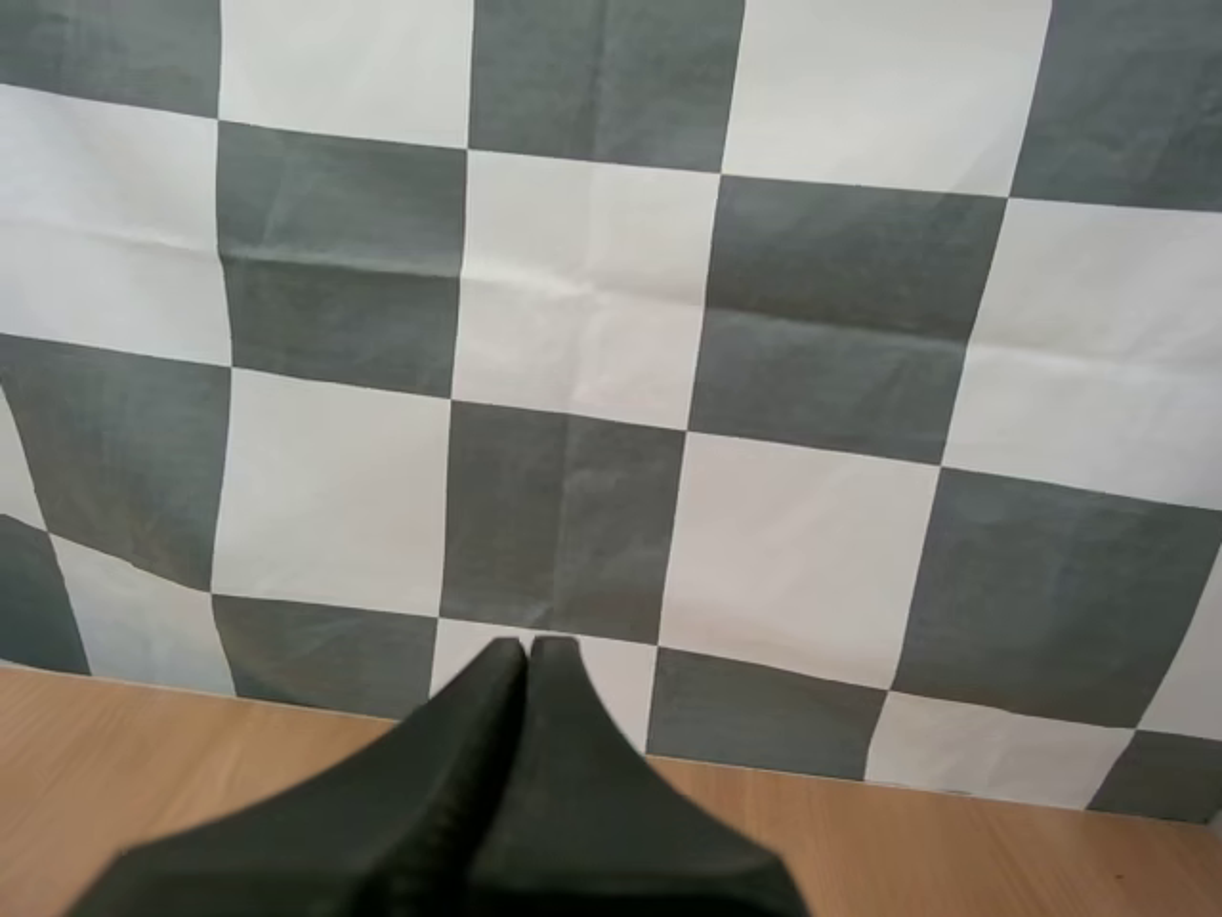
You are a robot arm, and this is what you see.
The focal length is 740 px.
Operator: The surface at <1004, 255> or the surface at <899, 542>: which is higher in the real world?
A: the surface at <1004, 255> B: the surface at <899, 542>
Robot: A
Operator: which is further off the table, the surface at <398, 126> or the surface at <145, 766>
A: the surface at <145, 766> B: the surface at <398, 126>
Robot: B
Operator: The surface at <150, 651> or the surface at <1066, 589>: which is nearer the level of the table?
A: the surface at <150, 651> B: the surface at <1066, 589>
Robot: A
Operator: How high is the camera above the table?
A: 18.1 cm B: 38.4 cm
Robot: B
